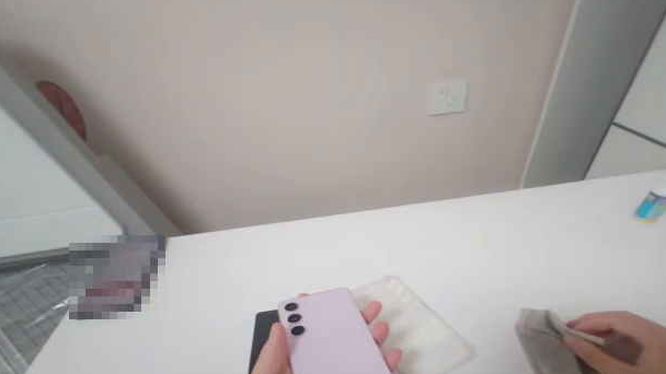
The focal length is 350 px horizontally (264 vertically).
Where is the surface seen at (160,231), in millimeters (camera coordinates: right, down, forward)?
(-406, 147, 882)

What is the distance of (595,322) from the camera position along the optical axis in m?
0.258

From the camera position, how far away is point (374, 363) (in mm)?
244

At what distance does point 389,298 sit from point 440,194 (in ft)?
2.453

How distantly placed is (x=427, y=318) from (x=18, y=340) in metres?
0.732

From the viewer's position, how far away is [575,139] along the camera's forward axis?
78.3cm

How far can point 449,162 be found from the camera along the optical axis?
1.013 metres

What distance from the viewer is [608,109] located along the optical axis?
68.9cm

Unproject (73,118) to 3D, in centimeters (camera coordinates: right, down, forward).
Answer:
(-49.8, -17.0, 79.5)

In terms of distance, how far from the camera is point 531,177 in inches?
37.00

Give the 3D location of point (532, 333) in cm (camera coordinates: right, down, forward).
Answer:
(19.2, 18.5, 28.8)

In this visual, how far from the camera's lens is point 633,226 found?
40.9 cm

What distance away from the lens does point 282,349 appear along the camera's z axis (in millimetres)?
250

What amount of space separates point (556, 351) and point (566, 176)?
0.732 meters

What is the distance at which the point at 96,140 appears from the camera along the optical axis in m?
0.820
